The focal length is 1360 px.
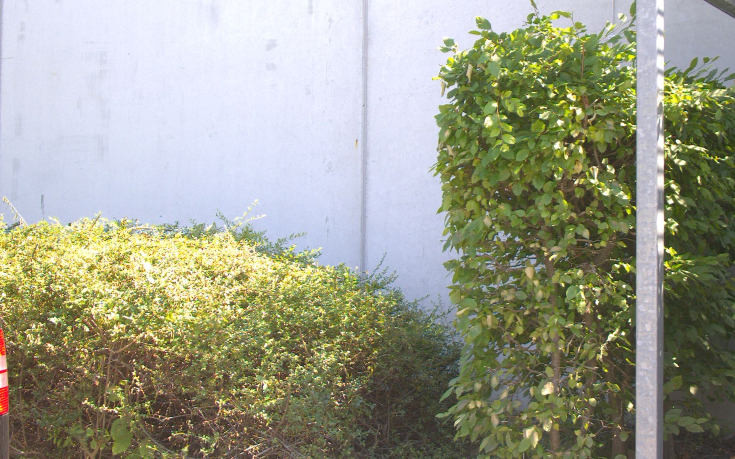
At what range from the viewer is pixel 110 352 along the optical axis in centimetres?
559

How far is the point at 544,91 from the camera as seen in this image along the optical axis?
482 cm

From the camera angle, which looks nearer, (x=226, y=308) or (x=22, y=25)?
(x=226, y=308)

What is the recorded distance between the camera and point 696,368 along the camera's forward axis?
540cm

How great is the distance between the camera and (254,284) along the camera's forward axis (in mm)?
5882

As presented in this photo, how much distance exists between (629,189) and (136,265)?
210cm

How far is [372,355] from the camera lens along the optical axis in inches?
229

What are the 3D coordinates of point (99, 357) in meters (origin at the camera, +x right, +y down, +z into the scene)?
(-1.09, 0.52, 5.53)

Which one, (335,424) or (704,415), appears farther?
(704,415)

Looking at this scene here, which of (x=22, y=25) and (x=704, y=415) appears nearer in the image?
(x=704, y=415)

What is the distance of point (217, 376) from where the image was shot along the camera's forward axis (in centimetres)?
525

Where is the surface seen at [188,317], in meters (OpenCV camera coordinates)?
(-0.72, 0.36, 5.51)

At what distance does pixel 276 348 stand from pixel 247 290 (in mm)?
542

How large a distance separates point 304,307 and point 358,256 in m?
2.27

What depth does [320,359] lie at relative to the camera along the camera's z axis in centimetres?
564

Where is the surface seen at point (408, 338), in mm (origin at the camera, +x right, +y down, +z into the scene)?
(188, 491, 6181)

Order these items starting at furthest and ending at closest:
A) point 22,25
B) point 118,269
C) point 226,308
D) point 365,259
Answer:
1. point 22,25
2. point 365,259
3. point 118,269
4. point 226,308

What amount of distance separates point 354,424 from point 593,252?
3.95 feet

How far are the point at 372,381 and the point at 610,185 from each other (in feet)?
4.98

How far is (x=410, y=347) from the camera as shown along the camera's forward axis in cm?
617

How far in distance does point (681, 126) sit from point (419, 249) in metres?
2.97

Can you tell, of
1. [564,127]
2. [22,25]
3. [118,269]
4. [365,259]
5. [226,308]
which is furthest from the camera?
[22,25]

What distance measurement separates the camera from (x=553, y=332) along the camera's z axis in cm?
495
